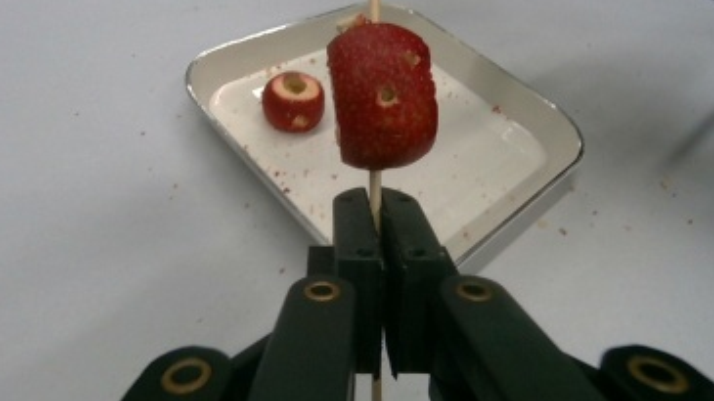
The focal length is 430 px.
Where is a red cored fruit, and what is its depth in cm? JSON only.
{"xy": [294, 90], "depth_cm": 19.8}
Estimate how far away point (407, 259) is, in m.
0.073
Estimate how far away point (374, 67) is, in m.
0.071
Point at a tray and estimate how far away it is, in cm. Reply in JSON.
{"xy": [507, 151], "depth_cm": 21.3}
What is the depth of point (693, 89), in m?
0.283
